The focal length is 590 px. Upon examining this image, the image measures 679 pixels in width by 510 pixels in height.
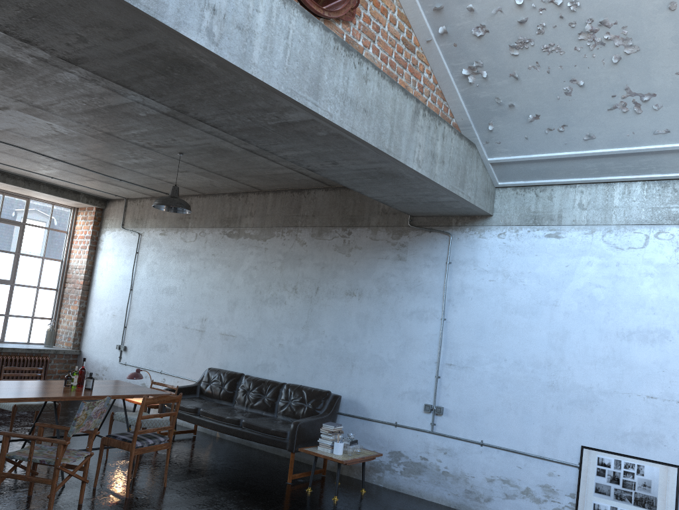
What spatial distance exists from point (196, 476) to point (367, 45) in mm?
5053

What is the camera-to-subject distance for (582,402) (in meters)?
6.13

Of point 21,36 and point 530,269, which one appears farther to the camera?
point 530,269

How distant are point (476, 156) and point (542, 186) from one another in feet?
2.84

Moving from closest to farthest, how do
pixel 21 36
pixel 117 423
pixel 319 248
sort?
pixel 21 36 < pixel 319 248 < pixel 117 423

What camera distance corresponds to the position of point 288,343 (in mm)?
8582

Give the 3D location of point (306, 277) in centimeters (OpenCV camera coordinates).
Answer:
(-48, 32, 859)

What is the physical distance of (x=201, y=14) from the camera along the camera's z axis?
3427mm

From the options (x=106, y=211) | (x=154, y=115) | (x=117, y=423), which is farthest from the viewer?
(x=106, y=211)

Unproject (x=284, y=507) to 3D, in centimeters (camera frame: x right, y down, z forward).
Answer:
(-56, 260, 606)

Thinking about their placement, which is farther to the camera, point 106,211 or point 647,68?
point 106,211

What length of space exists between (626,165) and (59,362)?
34.0 ft

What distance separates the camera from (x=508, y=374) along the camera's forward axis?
21.8 feet

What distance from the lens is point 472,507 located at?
21.7 ft

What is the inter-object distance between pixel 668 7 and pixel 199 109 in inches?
147

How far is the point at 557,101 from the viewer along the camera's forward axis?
5.72m

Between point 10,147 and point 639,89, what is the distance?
810cm

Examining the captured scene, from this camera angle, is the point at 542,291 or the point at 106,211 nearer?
the point at 542,291

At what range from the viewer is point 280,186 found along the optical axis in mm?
8998

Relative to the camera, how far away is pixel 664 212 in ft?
19.6

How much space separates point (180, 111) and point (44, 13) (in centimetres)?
143

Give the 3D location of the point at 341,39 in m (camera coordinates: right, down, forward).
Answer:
(0.02, -1.66, 4.53)

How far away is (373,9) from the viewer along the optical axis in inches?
199
